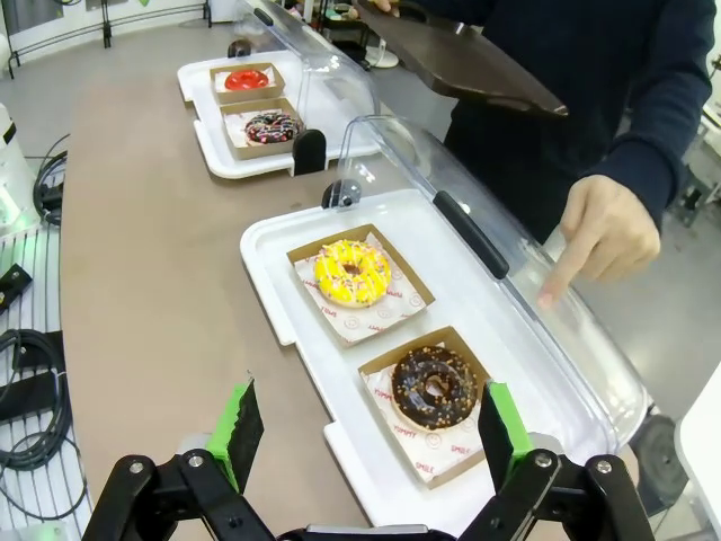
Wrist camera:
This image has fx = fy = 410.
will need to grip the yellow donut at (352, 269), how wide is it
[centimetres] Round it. About 9 cm, judging by the image.
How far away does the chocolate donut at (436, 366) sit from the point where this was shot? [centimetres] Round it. Looks like 42 cm.
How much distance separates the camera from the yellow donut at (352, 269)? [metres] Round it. Somewhere near 0.50 m.
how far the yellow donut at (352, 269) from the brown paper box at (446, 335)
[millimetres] Roughly 137 mm in a straight line.
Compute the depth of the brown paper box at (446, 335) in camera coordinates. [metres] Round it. I'd say 0.46 m.
